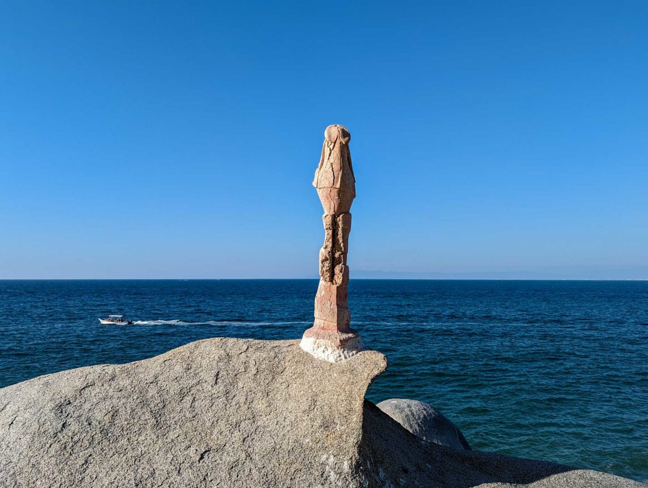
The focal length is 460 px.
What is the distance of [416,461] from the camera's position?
10851 mm

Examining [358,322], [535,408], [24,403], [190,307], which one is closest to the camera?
[24,403]

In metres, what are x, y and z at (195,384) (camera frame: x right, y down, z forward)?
(-3.12, 3.41, 11.18)

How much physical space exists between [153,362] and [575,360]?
31410 millimetres

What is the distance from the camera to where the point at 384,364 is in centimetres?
1059

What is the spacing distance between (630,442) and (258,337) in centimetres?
2979

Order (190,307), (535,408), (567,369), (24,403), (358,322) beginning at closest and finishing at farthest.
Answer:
1. (24,403)
2. (535,408)
3. (567,369)
4. (358,322)
5. (190,307)

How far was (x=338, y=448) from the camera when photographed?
9481 millimetres

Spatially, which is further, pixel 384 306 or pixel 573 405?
pixel 384 306

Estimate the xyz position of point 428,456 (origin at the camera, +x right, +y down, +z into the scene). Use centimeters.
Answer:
(260, 530, 1144)

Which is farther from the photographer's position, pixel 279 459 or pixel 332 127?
pixel 332 127

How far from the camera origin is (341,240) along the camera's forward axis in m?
12.1

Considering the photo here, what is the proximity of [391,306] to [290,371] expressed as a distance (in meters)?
67.6

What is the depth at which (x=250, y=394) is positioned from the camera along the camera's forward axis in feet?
35.4

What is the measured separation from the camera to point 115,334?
4249 centimetres

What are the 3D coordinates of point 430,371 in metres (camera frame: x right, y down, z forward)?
(6.84, 8.16, 29.32)

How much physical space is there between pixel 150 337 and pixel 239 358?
32.4 m

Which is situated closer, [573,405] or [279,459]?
[279,459]

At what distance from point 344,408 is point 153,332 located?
38.0 metres

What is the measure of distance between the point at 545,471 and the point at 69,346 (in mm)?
36555

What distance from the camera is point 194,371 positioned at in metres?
11.5

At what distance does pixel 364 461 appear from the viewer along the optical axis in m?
9.46

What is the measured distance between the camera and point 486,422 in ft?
69.6
